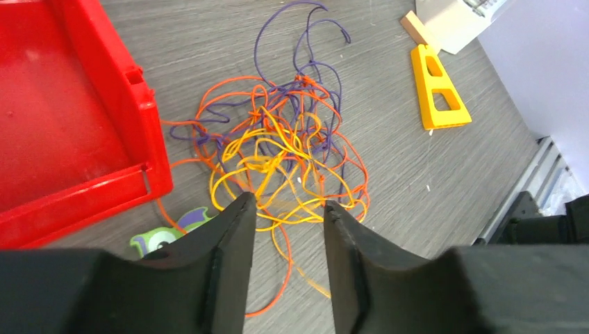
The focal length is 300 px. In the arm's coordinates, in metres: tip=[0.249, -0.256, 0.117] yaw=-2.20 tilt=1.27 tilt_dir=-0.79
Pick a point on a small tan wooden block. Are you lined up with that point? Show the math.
Small tan wooden block: at (420, 34)
Where the gripper would land if it went straight down: (227, 233)
Error right in the image: about 0.262 m
Error up in the image: about 0.306 m
Image right, in the arm's axes = (cos(yaw), sin(yaw)) = (cos(-2.20), sin(-2.20)) = (-0.589, -0.808)
Image up, in the arm's axes = (-sin(yaw), cos(yaw)) = (0.808, -0.589)
Move = error right * image right + error up * image up = 0.262 * (-0.589, -0.808) + 0.306 * (0.808, -0.589) = (0.093, -0.392) m
Target = tip + move = (0.249, -0.256) + (0.093, -0.392) = (0.342, -0.648) m
Distance to move = sqrt(0.093^2 + (-0.392)^2) = 0.403 m
Lined up (within 0.02 m)? 0.403 >= 0.02, so no
